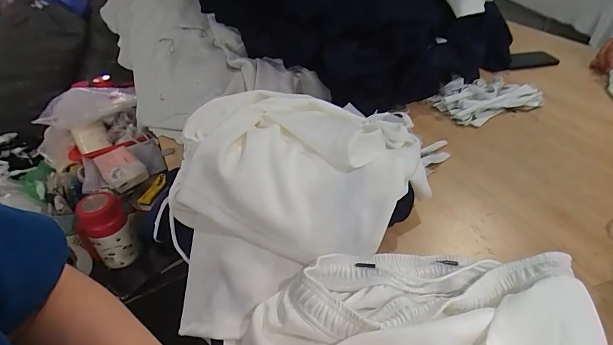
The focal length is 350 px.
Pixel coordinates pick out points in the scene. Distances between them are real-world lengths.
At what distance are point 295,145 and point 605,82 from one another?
0.827 metres

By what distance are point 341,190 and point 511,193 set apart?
1.052 ft

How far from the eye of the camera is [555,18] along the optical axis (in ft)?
5.211

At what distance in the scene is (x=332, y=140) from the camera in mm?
448

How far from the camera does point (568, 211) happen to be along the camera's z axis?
535 mm

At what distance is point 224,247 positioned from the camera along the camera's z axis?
0.444 m

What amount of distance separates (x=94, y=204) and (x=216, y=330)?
602 mm

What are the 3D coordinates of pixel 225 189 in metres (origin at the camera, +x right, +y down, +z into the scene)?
(-0.097, 0.020, 0.419)

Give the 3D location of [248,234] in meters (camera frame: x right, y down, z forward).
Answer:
(-0.073, 0.078, 0.436)

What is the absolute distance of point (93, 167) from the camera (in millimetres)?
1003

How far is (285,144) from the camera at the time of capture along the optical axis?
0.466 m

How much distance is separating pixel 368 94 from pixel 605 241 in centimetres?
45.6

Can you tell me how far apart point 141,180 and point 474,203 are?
854 mm

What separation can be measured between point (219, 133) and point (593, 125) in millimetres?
737

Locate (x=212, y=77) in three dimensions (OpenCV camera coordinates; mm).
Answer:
(-210, -212, 778)

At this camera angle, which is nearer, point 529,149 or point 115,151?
point 529,149

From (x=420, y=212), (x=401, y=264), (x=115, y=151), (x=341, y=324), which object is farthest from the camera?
(x=115, y=151)

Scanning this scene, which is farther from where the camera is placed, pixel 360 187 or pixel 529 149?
pixel 529 149

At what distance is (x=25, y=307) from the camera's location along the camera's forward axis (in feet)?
0.777

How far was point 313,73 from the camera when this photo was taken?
0.771m

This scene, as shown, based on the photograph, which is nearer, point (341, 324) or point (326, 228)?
point (341, 324)

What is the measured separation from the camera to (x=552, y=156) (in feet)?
2.072

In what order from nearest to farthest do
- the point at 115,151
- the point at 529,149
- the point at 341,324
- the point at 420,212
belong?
the point at 341,324, the point at 420,212, the point at 529,149, the point at 115,151
